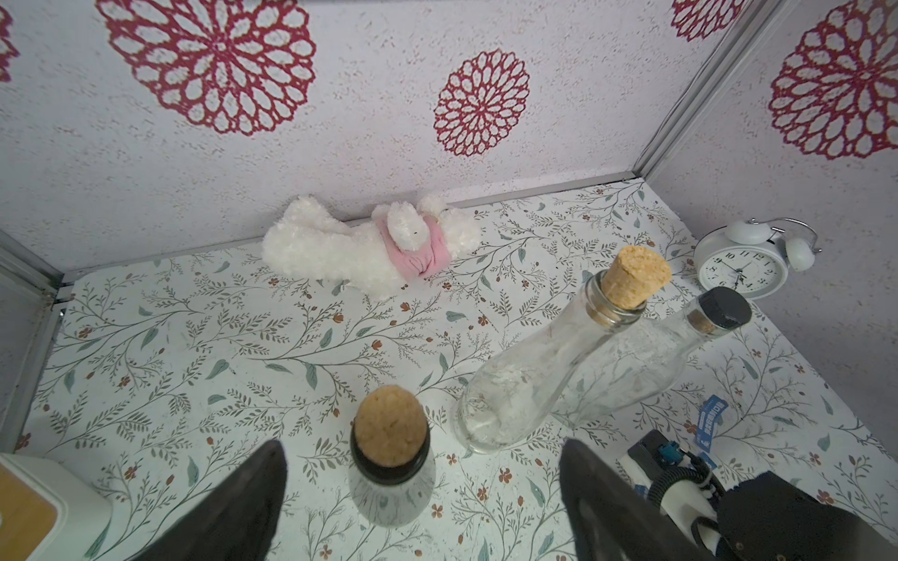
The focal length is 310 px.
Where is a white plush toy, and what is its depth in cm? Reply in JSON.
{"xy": [403, 246], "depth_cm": 40.3}
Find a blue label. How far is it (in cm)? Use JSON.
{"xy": [715, 404], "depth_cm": 44.2}
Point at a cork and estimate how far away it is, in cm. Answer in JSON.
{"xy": [637, 273], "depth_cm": 13.6}
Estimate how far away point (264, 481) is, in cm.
8.1
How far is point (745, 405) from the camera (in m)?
0.448
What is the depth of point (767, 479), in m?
0.238
